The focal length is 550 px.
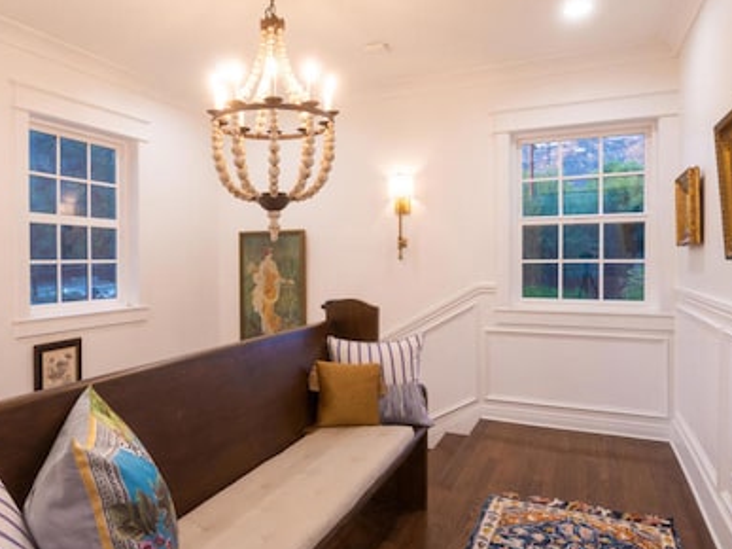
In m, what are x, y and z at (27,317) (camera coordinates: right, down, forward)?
(-2.07, 0.26, 3.15)

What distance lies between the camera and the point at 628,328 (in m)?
3.92

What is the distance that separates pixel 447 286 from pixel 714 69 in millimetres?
2148

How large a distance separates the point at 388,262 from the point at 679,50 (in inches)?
92.5

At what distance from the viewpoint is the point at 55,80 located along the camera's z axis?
130 inches

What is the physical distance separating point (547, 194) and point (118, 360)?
3383mm

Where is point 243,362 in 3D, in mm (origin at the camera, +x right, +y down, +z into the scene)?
(-509, 358, 2204)

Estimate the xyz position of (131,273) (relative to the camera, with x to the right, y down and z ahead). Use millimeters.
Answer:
(-1817, -6, 4060)

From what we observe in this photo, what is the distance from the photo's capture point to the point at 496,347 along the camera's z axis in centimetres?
421

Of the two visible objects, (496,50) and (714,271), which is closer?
(714,271)

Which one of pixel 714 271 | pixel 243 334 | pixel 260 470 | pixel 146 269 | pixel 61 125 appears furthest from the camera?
pixel 243 334

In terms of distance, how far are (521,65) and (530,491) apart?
2.82m

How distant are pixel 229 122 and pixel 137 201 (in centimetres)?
197

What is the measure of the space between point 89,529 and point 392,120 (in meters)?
3.84

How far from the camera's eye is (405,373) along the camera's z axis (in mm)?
2833

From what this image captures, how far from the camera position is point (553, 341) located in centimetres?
409

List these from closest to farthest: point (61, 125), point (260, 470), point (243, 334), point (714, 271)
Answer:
1. point (260, 470)
2. point (714, 271)
3. point (61, 125)
4. point (243, 334)

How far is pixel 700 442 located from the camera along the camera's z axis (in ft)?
9.87

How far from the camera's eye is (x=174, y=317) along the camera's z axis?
443cm

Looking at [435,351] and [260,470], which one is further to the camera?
[435,351]

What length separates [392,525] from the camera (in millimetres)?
2620

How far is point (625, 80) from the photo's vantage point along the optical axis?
3.89 metres

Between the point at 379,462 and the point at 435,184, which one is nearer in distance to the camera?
the point at 379,462
